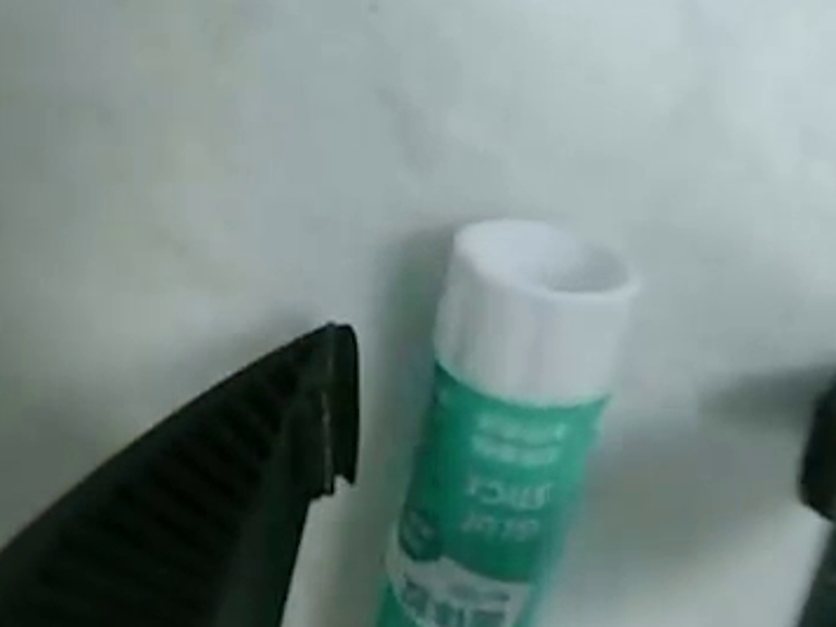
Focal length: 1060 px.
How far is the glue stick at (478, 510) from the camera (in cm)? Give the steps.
Real size: about 2.1 cm
Endpoints: (405, 494), (566, 530)
Size in the image = sqrt((566 - 405)^2 + (530 - 494)^2) = 165 px
Depth = focal length * real size / size in the image = 1060 * 2.1 / 165 = 13.5 cm
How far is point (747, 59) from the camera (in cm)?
12.4
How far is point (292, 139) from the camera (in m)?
0.135
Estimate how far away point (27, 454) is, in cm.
16.0
